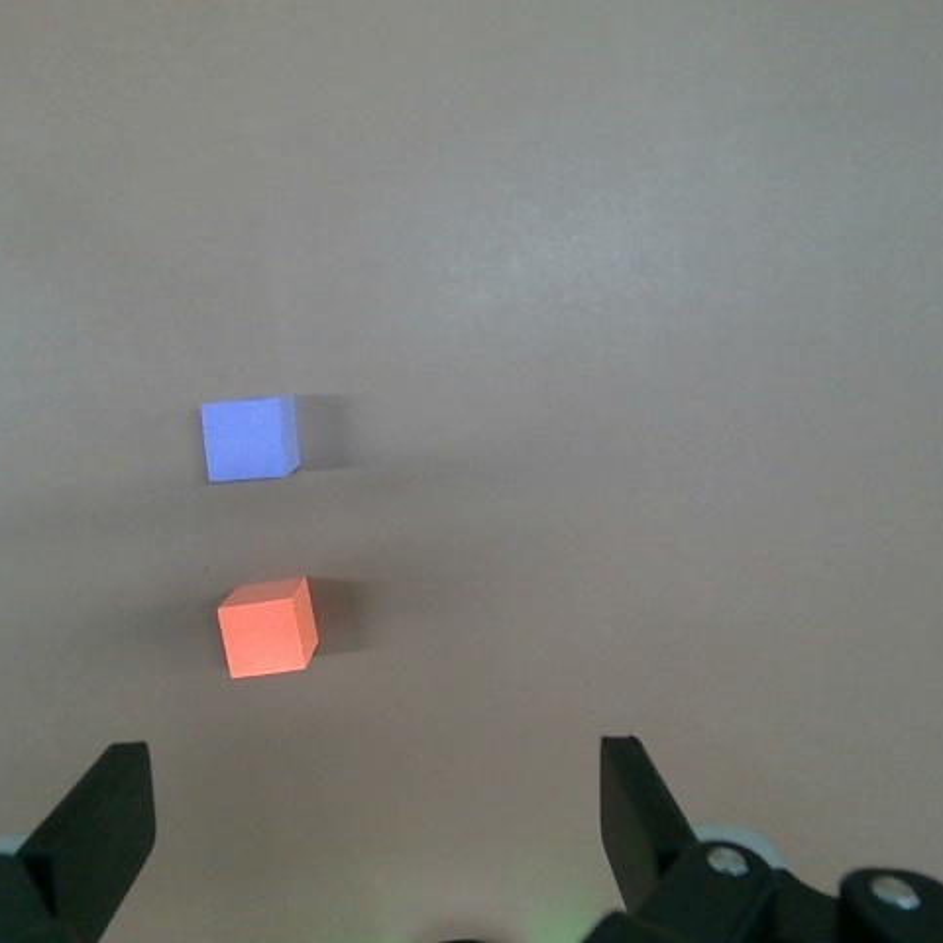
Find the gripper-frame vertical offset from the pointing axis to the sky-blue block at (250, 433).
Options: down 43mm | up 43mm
up 43mm
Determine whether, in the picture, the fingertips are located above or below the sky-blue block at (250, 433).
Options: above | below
below
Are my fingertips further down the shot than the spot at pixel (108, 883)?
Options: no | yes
no
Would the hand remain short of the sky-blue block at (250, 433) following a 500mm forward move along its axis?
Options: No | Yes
No
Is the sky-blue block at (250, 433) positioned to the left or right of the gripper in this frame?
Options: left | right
left
